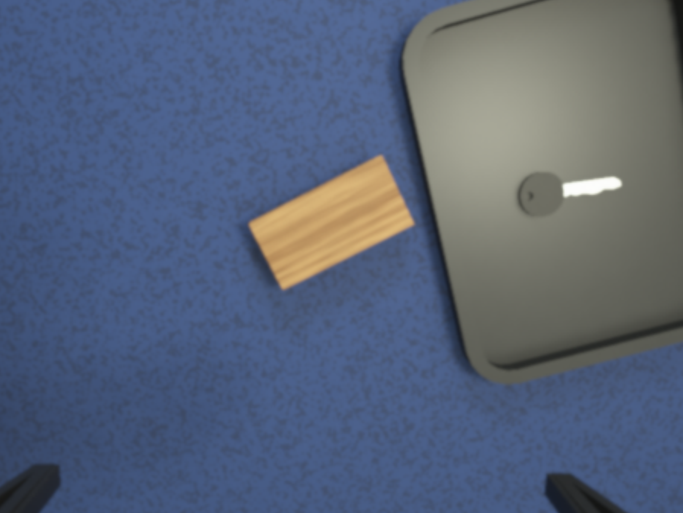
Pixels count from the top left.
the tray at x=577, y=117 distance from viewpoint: 12.6 inches
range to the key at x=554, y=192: 12.6 inches
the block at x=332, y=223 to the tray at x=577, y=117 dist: 5.3 inches
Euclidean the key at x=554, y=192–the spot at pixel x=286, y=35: 6.1 inches
